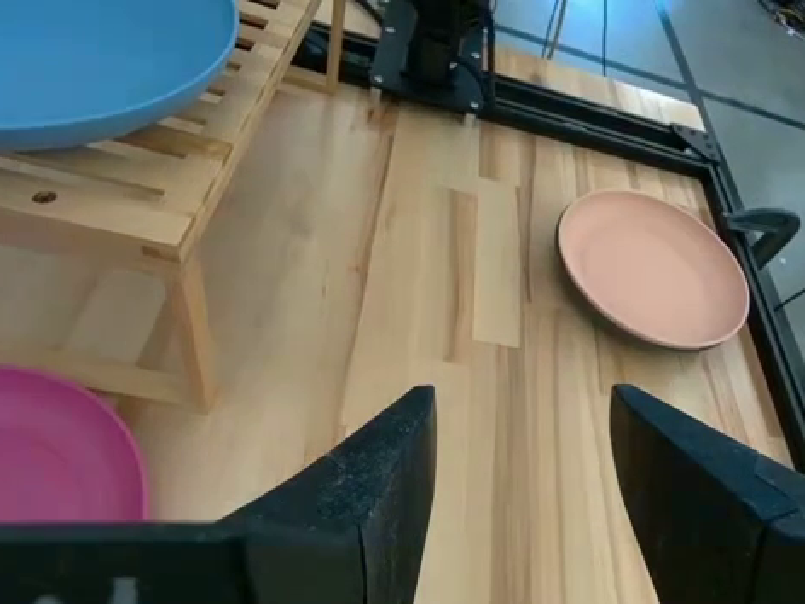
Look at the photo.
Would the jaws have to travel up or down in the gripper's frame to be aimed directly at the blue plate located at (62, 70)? up
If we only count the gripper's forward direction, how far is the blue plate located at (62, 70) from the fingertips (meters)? 0.187
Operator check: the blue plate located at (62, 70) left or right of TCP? left
